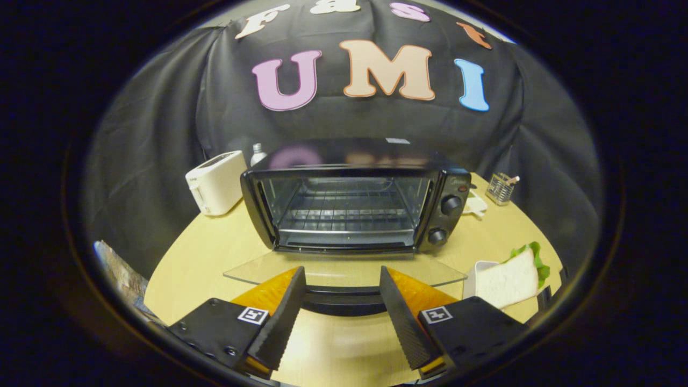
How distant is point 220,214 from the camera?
426 millimetres

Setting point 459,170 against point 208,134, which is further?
point 208,134

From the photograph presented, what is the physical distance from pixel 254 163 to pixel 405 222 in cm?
43.1

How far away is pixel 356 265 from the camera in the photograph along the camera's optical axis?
0.292 m

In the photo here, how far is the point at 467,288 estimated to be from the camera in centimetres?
20.0

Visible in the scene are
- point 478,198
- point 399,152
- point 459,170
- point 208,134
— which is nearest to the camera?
point 459,170

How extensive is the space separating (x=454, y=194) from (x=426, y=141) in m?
0.509

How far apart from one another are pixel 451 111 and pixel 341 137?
1.541 ft

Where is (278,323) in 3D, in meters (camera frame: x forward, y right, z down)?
(0.061, -0.035, 0.070)

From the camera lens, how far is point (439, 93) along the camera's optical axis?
0.490 metres

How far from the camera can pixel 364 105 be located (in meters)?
0.553

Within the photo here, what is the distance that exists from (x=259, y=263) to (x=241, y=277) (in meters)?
0.050

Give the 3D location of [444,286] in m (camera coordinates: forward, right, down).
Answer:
(0.230, 0.161, 0.165)

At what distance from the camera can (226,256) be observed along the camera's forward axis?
293 millimetres

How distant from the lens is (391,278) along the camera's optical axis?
4.54 inches

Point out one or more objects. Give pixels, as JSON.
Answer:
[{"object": "toaster oven", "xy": [355, 201]}, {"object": "sandwich", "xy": [510, 279]}]

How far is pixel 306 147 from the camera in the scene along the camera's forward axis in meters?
0.318

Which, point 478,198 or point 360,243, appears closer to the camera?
point 360,243
